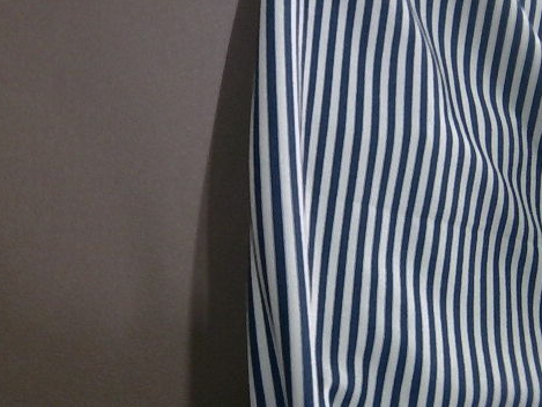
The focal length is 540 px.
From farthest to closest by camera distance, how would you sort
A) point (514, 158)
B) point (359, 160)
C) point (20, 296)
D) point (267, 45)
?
1. point (514, 158)
2. point (359, 160)
3. point (267, 45)
4. point (20, 296)

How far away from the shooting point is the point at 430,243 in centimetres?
21.0

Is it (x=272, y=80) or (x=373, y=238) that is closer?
(x=272, y=80)

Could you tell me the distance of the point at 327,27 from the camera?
8.11 inches

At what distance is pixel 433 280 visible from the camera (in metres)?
0.209

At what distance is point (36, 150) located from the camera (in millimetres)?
164

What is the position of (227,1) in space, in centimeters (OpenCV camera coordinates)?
(-1.6, -7.3, 19.8)

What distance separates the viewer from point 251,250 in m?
0.166

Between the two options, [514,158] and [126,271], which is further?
[514,158]

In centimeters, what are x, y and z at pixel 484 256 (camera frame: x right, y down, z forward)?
(8.8, 2.2, 22.0)

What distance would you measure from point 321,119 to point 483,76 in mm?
82

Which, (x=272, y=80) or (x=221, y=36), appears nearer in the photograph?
(x=272, y=80)

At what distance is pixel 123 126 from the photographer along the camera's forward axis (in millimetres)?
176

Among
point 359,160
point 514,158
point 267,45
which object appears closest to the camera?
point 267,45

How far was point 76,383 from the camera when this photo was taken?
15.7 cm

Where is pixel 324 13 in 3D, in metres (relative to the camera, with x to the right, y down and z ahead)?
(0.020, -0.072, 0.206)

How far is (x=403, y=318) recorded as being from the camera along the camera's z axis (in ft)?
0.645

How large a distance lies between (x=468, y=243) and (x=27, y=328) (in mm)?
164

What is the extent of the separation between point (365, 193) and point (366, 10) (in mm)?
72

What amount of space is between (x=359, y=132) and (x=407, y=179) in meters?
0.026

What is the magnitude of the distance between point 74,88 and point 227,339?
0.095 m

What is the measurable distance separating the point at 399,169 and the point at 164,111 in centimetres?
9.1

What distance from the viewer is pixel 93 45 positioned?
0.177m
